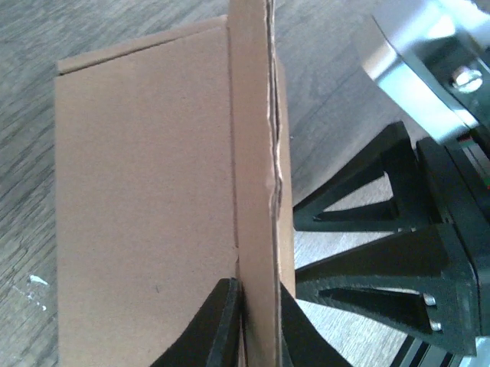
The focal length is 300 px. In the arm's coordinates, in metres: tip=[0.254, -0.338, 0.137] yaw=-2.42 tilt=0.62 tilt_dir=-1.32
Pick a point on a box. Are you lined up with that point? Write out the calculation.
Box: at (174, 171)
Where the gripper would land if it went straight down: (250, 295)
Gap right in the image ≈ -0.020 m
Gap up in the image ≈ 0.048 m
Image right, in the arm's axes = (cos(yaw), sin(yaw)) = (cos(-2.42), sin(-2.42)) = (-0.751, -0.661)
Image up, in the arm's axes = (-sin(yaw), cos(yaw)) = (0.661, -0.751)
Move = gap right * image right + gap up * image up = -0.020 * (-0.751, -0.661) + 0.048 * (0.661, -0.751) = (0.047, -0.023) m
New position = tip + move = (0.254, -0.338) + (0.047, -0.023) = (0.301, -0.361) m
Length of the move = sqrt(0.047^2 + (-0.023)^2) = 0.052 m
Lined up (within 0.02 m)? 0.052 >= 0.02, so no
